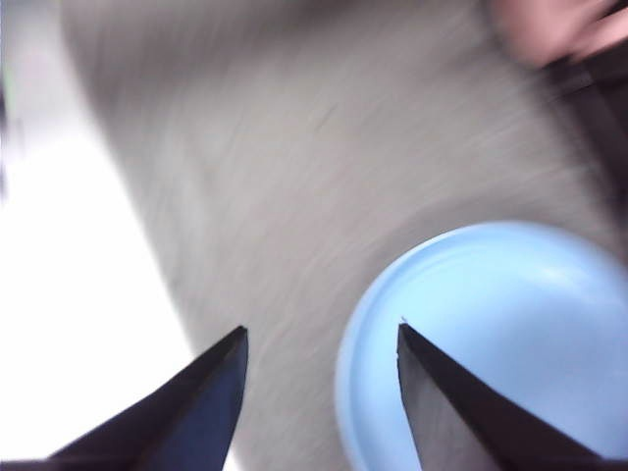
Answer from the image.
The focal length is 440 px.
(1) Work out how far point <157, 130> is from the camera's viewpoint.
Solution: 32 centimeters.
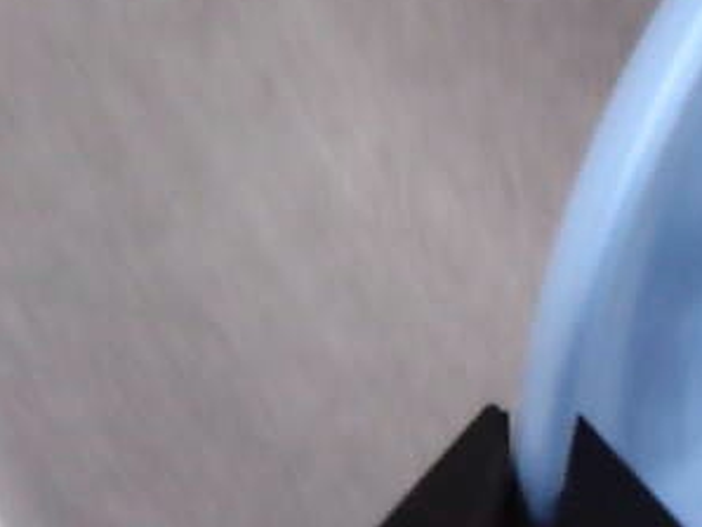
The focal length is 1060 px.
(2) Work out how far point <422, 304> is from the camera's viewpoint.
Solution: 36 centimeters.
